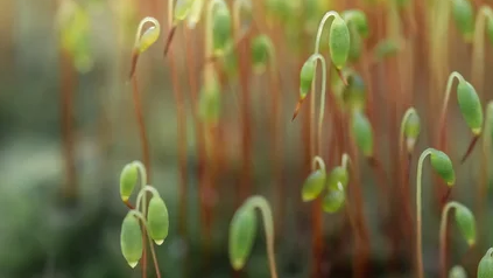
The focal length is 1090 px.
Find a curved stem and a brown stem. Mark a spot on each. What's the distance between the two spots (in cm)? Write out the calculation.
Curved stem: pixel (321, 104), depth ≈ 10.6 cm
Brown stem: pixel (68, 126), depth ≈ 13.3 cm
Offset across the image ≈ 3.1 cm
Depth offset = 13.3 − 10.6 = 2.7 cm
Total distance = √(offset across the image² + depth offset²) = √(3.1² + 2.7²) = 4.1 cm
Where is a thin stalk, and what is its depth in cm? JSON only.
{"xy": [197, 136], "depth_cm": 12.7}
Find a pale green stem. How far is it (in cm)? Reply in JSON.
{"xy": [323, 82], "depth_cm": 10.2}
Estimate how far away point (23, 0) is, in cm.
17.7
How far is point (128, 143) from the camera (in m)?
0.146
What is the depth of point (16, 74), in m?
0.161
